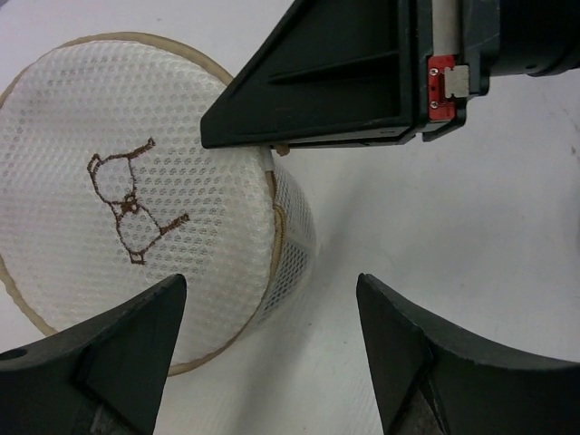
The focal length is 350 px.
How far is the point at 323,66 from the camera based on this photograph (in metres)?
0.122

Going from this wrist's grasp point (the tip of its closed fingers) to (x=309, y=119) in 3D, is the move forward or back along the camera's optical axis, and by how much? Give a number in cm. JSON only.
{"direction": "back", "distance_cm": 1.9}

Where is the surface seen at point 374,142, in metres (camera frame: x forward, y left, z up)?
(0.146, -0.033, 0.032)

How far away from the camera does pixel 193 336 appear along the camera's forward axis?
167 millimetres

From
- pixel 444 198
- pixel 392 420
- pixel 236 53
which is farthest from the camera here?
pixel 236 53

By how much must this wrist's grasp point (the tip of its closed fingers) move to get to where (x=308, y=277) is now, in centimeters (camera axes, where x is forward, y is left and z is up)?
(13.5, -1.8, -2.2)

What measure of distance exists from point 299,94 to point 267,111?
1.3cm

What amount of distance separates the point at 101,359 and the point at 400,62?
0.116 metres

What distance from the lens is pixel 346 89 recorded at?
12.5cm

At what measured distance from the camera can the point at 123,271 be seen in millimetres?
173

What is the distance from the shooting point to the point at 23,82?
169 millimetres

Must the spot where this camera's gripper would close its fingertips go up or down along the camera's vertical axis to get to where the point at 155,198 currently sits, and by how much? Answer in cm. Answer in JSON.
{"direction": "up", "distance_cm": 3.4}

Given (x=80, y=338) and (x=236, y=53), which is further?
(x=236, y=53)

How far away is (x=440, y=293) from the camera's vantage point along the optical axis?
11.31 inches

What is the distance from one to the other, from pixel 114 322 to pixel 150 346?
0.81 inches

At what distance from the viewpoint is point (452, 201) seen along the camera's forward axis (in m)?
0.320

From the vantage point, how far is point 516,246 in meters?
0.302

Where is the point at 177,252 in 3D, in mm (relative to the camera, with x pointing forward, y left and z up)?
(164, 55, -15)

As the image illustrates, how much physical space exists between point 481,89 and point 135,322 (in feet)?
0.398

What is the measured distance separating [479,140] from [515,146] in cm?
3.4

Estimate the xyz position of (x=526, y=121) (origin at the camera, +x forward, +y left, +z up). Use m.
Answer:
(0.354, -0.233, 0.100)

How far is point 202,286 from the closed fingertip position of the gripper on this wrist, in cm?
3.8

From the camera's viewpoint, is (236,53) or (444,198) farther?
(236,53)

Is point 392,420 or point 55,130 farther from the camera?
point 55,130

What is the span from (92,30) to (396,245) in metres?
0.423

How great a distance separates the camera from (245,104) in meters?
0.135

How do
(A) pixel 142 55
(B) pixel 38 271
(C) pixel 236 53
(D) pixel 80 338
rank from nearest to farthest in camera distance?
(D) pixel 80 338, (A) pixel 142 55, (B) pixel 38 271, (C) pixel 236 53
